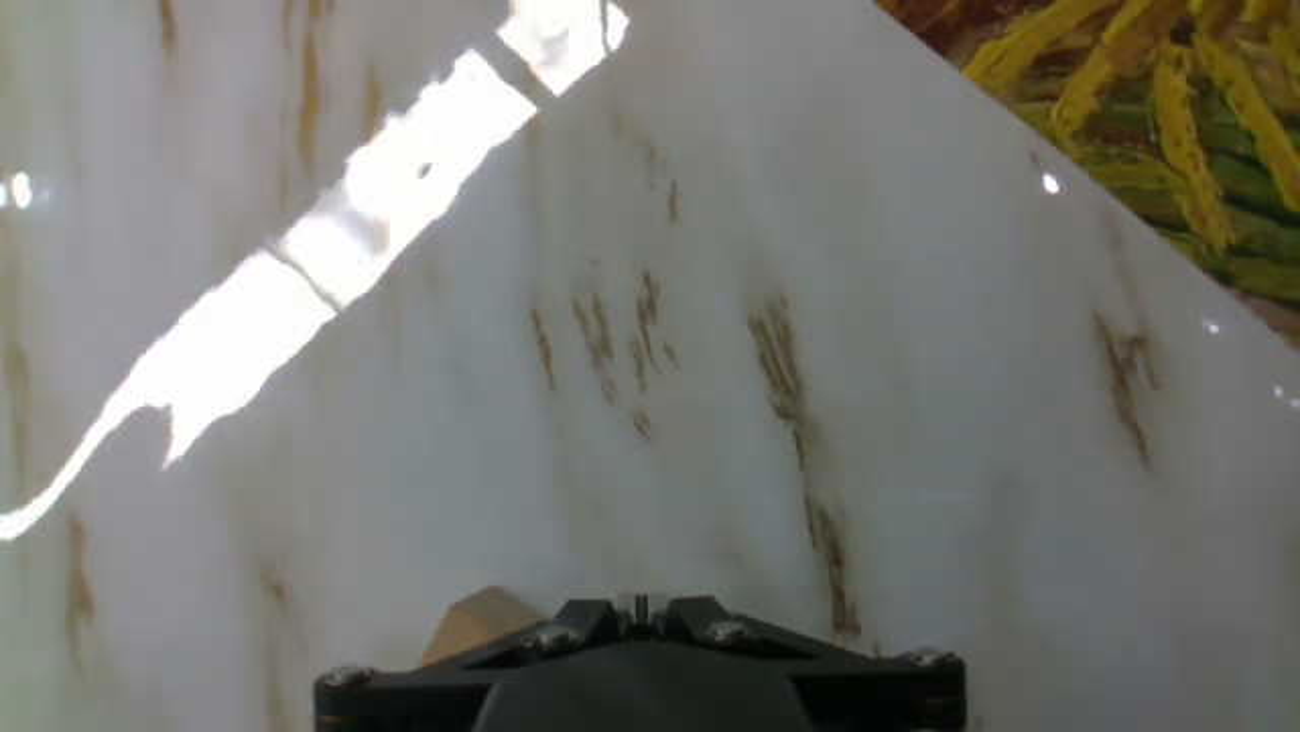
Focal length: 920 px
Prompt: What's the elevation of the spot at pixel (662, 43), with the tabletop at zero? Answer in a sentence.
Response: Measured up from the tabletop, the spot at pixel (662, 43) is at 0.0 inches.

